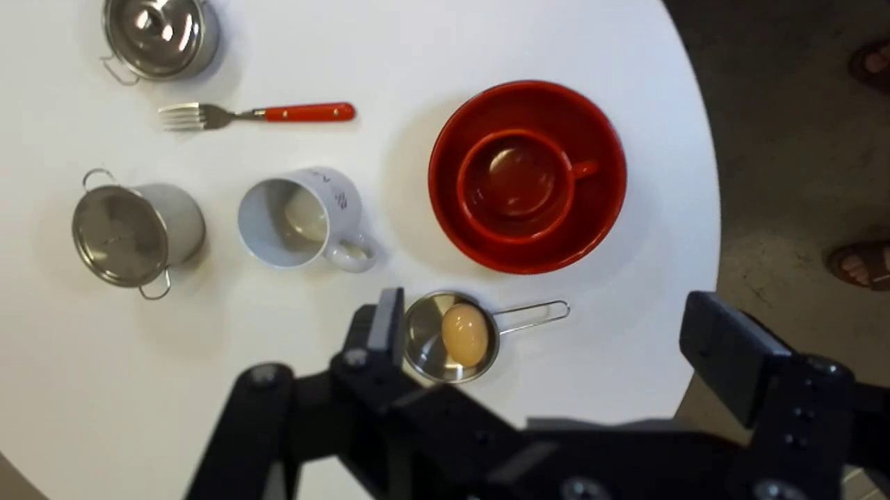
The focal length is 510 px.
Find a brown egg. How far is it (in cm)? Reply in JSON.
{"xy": [464, 327], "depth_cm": 47.9}
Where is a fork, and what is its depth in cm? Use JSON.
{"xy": [192, 117], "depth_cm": 50.8}
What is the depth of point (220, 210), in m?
0.531
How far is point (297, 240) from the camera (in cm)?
49.3
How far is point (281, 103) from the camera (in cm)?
49.5
